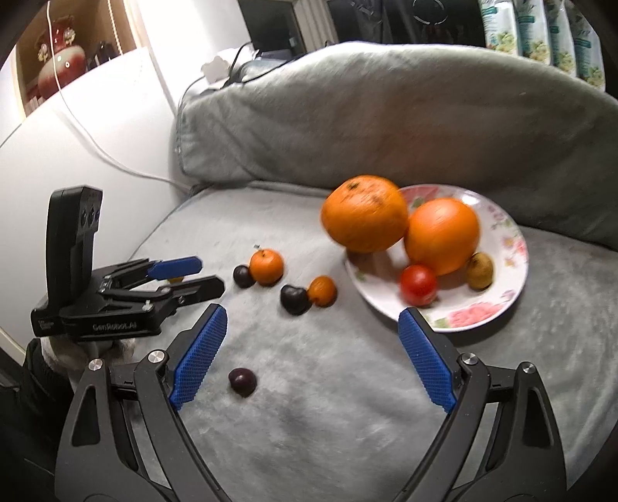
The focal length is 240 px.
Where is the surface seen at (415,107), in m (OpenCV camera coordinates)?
(0.104, -0.135, 0.191)

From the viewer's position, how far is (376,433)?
0.392 ft

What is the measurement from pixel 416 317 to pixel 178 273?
8.80 inches

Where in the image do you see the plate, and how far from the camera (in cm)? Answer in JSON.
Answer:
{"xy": [513, 247], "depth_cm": 16.2}

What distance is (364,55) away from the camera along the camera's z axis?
7.27 inches

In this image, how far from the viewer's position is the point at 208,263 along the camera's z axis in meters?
0.303

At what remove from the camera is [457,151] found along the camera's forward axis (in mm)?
200

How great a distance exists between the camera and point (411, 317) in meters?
0.099

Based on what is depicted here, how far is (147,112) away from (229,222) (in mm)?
319

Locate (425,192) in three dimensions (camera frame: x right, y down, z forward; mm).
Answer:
(133, -60, 250)

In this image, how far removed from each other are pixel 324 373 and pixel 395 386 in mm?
56

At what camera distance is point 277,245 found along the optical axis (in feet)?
0.957

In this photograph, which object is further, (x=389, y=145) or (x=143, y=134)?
(x=143, y=134)

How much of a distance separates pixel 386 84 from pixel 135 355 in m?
0.414

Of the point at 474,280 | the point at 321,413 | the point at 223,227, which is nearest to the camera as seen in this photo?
the point at 321,413

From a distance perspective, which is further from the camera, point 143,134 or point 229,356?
point 143,134

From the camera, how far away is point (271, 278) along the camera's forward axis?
241 mm

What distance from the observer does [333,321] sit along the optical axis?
199 millimetres
